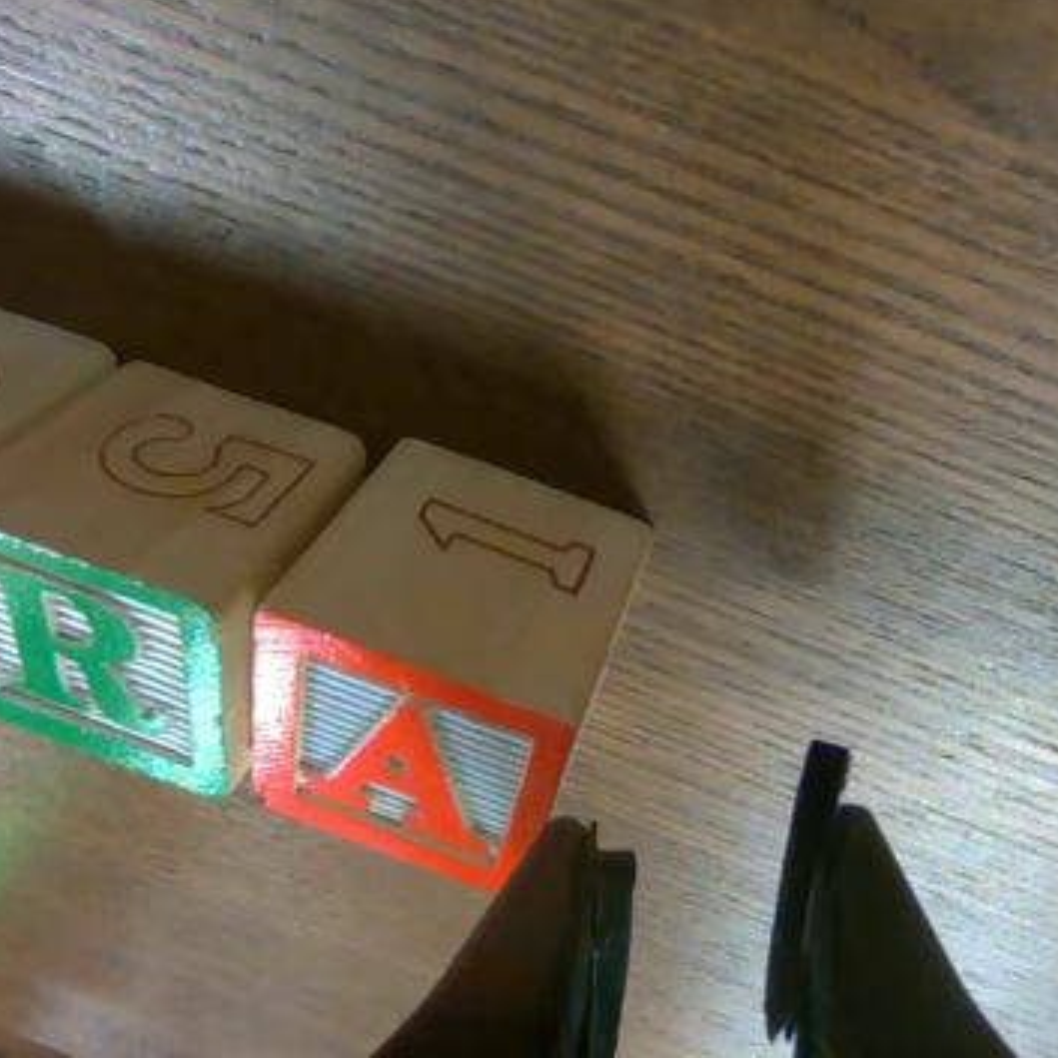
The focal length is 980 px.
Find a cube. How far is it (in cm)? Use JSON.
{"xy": [436, 627], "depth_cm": 8.8}
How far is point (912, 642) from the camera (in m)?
0.108
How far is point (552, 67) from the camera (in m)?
0.082
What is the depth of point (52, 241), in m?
0.103
